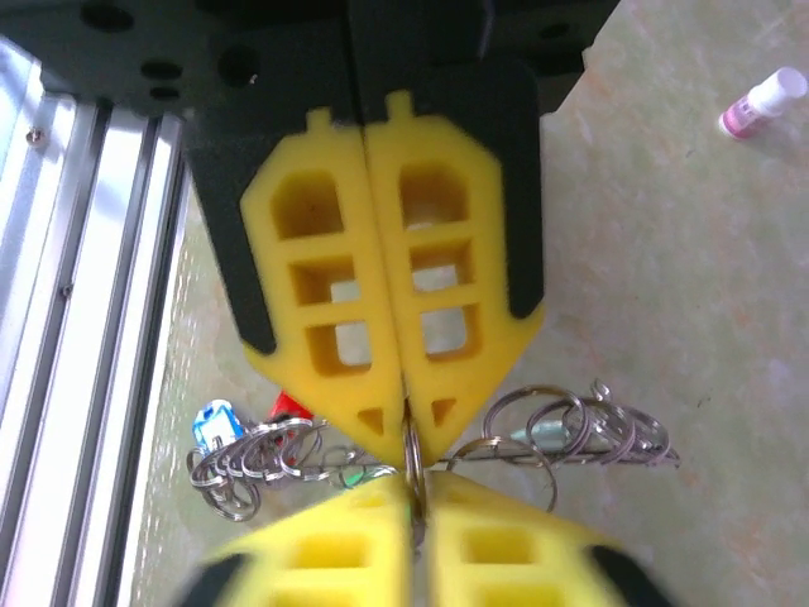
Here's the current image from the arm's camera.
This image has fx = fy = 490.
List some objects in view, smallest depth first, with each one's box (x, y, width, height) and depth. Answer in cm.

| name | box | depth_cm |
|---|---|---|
| blue and white object | [192, 400, 53, 53] | 26.2 |
| silver aluminum rail | [0, 40, 188, 567] | 28.8 |
| white and pink bottle | [718, 67, 91, 72] | 35.4 |

